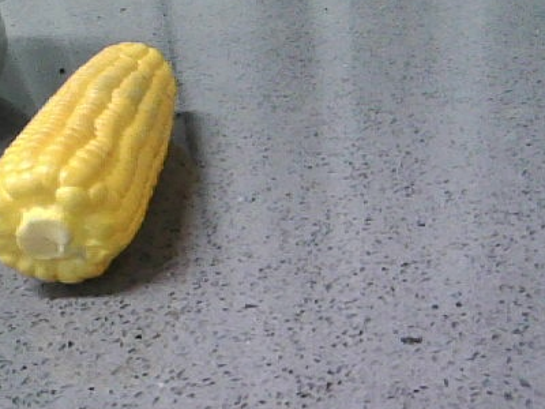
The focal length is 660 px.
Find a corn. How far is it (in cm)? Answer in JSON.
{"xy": [67, 194], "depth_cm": 20.5}
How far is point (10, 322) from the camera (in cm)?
22.0
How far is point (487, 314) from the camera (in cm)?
20.8
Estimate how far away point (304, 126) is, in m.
0.333
